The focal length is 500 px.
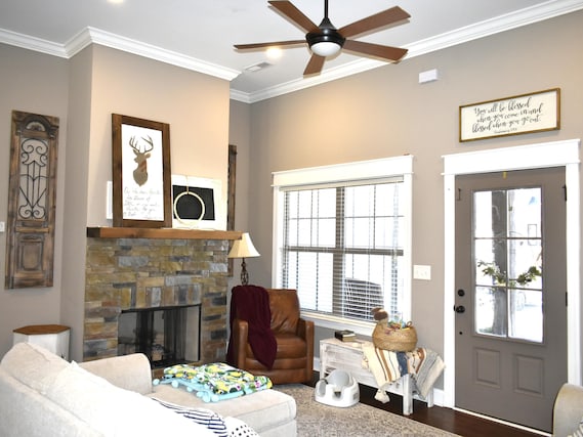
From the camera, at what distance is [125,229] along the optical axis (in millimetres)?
4175

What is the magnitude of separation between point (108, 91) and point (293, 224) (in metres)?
2.37

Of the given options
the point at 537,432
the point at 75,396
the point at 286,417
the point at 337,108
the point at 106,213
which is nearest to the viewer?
the point at 75,396

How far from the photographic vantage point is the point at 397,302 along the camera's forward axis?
4603mm

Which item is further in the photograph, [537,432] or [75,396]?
[537,432]

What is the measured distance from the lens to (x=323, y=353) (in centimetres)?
467

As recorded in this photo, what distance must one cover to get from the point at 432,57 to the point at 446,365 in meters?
2.64

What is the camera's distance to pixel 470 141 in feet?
13.5

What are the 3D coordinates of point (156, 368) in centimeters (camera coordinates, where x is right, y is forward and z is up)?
(-124, 459, -138)

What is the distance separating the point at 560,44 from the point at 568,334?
2085mm

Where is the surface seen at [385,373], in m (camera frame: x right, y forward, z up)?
(0.76, 4.05, -1.25)

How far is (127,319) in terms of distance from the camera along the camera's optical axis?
15.2 ft

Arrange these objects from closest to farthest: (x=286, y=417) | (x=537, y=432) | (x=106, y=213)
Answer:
(x=286, y=417) < (x=537, y=432) < (x=106, y=213)

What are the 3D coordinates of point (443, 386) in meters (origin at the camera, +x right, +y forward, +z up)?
(1.26, 4.20, -1.40)

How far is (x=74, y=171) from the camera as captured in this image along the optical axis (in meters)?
4.47

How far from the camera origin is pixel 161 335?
4852 millimetres

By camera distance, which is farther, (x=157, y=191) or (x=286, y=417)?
(x=157, y=191)

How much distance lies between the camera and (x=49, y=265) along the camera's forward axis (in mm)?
4527

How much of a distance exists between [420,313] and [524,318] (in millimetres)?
871

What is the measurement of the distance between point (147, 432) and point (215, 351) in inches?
144

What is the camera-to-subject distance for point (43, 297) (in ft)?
14.8

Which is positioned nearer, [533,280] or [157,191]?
[533,280]

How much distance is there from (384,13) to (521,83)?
1.77 metres
